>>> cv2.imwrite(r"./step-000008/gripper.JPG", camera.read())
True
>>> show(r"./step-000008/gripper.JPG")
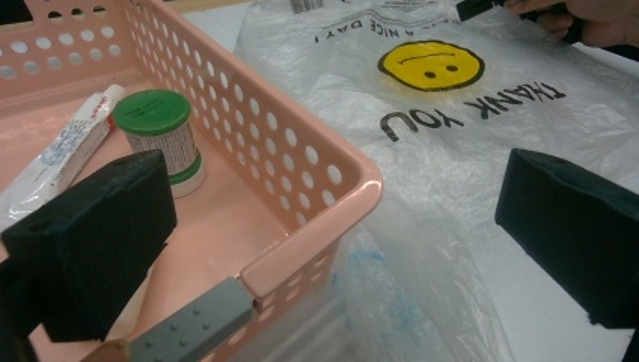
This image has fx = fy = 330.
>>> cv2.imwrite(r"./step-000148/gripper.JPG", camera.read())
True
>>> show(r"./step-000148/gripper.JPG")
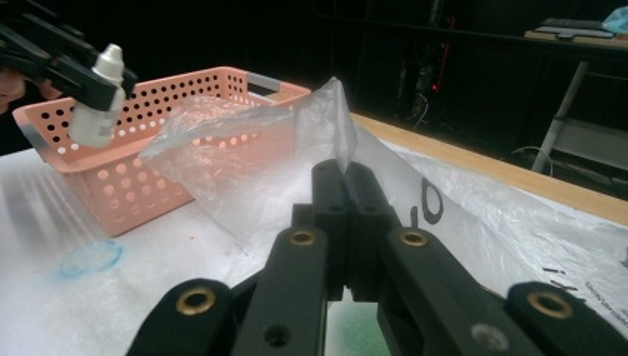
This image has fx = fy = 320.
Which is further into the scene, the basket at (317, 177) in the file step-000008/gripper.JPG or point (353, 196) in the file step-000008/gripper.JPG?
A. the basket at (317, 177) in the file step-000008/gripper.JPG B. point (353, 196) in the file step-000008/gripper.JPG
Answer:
A.
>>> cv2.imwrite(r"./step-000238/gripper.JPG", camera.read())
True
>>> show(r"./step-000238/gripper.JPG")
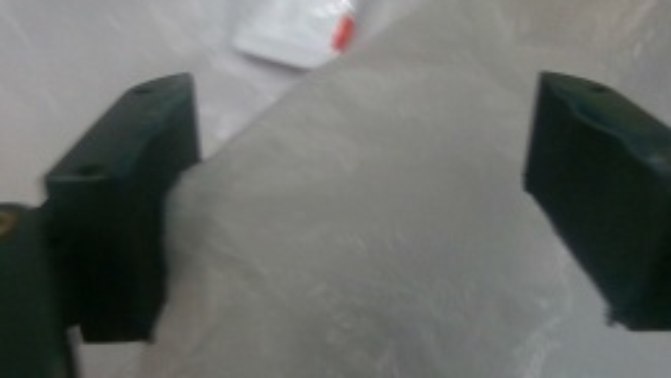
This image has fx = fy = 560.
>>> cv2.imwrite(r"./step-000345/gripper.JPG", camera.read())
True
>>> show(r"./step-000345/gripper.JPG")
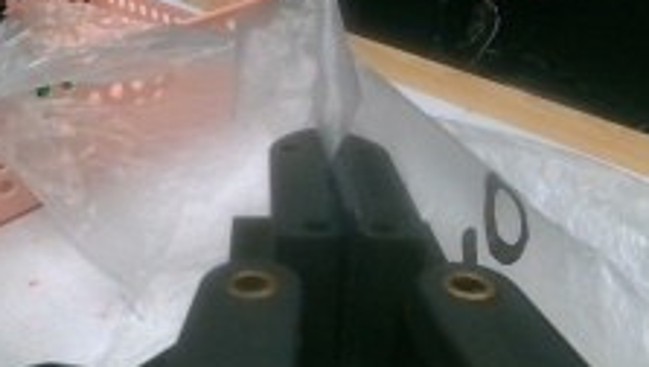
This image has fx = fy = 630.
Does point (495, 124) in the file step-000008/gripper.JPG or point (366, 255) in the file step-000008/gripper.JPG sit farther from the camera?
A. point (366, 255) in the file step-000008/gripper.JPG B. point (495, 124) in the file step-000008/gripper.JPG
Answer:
B.
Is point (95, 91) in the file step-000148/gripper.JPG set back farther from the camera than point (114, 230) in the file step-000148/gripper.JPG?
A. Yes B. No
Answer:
B.
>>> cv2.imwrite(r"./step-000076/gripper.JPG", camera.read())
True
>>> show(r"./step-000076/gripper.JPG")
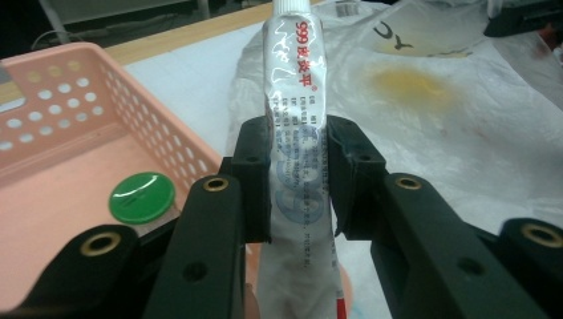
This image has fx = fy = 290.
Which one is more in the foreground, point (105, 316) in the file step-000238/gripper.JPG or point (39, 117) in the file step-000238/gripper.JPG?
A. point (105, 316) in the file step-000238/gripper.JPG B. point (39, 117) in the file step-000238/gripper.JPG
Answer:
A.
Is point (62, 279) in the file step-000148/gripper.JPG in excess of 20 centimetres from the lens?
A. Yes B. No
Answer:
A.
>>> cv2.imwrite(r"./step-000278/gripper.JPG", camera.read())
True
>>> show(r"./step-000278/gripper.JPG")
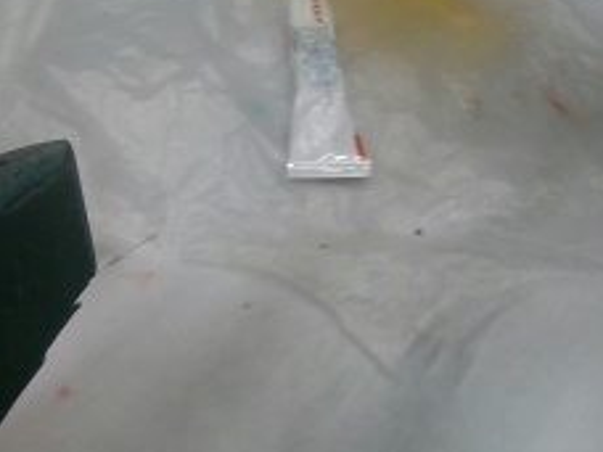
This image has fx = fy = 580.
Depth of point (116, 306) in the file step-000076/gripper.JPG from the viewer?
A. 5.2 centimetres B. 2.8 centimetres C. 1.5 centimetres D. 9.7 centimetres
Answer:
A.
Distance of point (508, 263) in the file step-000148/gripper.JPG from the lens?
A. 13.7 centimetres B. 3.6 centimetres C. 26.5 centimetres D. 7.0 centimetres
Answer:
C.
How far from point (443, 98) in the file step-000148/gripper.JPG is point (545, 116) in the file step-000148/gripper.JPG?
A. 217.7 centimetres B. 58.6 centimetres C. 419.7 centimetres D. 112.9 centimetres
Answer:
B.
